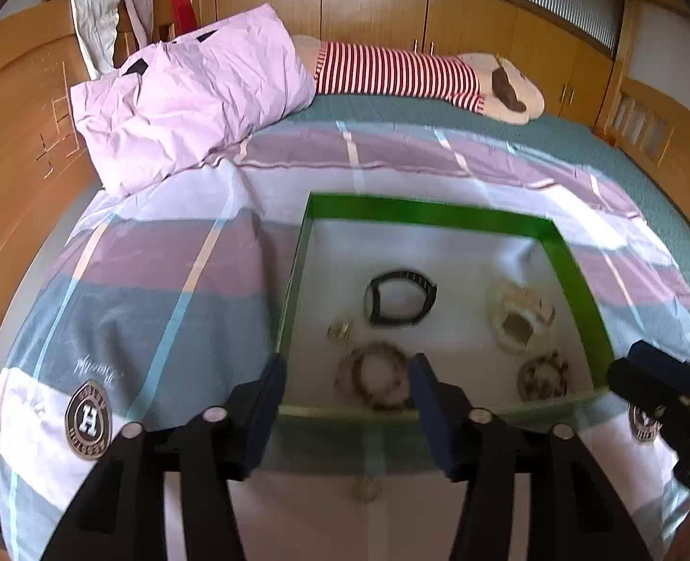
**I want the one farther from the camera, the lilac pillow at (193, 95) or the shallow green-rimmed box at (432, 215).**
lilac pillow

**Could you estimate how far the striped plush toy at (404, 76) is from the camera (millimeters)? Number only.**
727

**Which of the two, the surface at (581, 422) or the surface at (296, 186), is further from the camera?**
surface at (296, 186)

**Of the surface at (143, 400) and the surface at (107, 294), which sits deeper in the scene?**
surface at (107, 294)

**Which one is less deep in the scene, the surface at (405, 477) or the surface at (331, 374)?**
surface at (405, 477)

**Camera-to-surface at (350, 431) range (millimeters)? Number only.**
195

